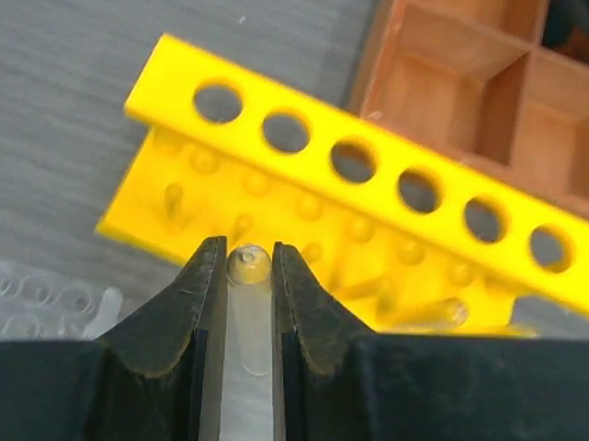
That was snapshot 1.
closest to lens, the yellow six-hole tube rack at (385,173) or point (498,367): Point (498,367)
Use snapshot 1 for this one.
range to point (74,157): 29.8 cm
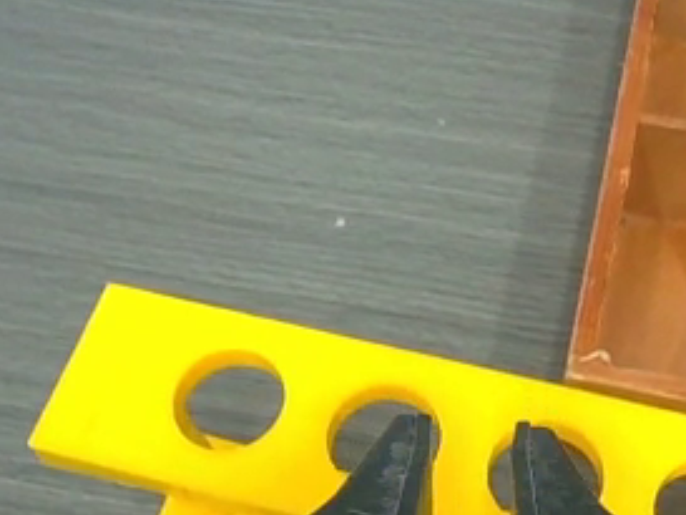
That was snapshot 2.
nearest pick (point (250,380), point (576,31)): Point (250,380)
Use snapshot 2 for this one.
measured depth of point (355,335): 30.4 cm
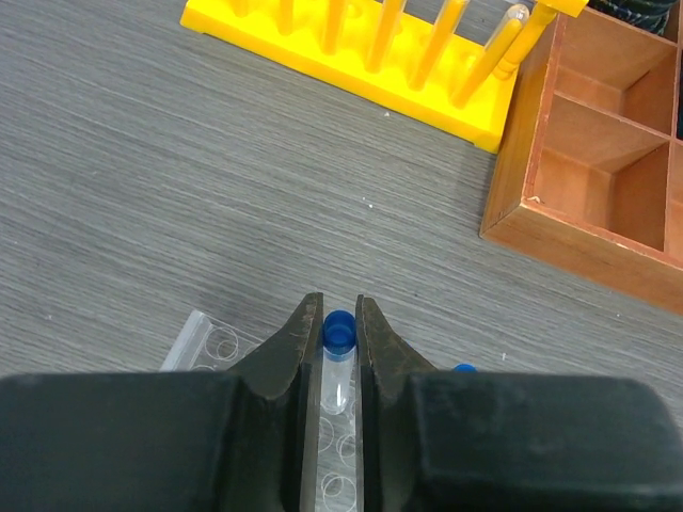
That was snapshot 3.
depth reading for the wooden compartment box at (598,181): 29.3 cm
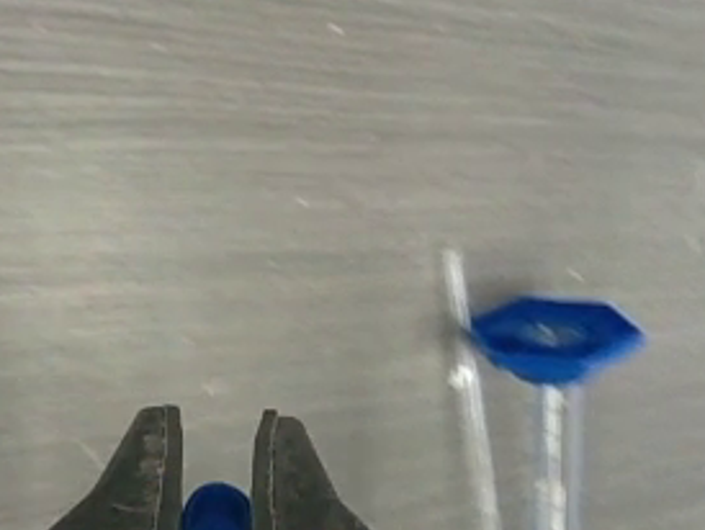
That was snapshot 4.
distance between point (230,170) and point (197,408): 7.0 cm
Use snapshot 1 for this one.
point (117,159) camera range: 30.3 cm
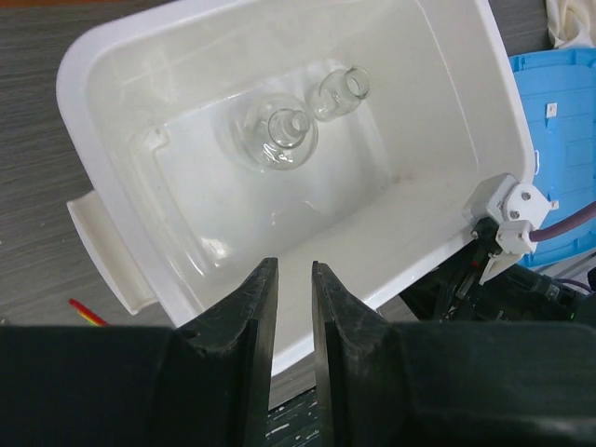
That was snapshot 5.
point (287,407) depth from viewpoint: 45.8 cm
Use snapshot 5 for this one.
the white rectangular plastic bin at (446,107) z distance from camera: 37.2 cm
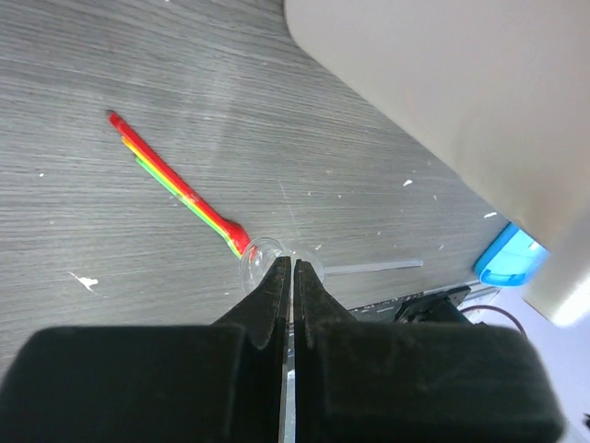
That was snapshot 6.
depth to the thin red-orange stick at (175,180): 21.4 cm
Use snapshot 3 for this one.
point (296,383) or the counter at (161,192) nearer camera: Point (296,383)
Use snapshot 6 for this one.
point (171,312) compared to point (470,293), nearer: Point (171,312)
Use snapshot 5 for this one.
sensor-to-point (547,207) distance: 25.5 cm
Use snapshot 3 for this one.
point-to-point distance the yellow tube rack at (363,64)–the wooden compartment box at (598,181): 18.4 cm
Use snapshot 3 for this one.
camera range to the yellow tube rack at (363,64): 28.1 cm
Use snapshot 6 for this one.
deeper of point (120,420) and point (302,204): Point (302,204)
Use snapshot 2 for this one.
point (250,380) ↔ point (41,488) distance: 6.5 cm
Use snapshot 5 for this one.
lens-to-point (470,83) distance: 34.0 cm
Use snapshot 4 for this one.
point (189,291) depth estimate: 28.7 cm
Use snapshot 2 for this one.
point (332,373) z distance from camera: 19.5 cm
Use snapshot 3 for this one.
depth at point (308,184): 26.1 cm
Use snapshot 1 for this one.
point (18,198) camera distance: 28.6 cm
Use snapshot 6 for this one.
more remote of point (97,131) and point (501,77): Point (97,131)
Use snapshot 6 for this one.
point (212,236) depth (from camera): 26.2 cm
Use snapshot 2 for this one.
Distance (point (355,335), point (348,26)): 13.4 cm
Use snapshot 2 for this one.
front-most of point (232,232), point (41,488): Point (41,488)
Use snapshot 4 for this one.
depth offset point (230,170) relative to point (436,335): -6.4 cm
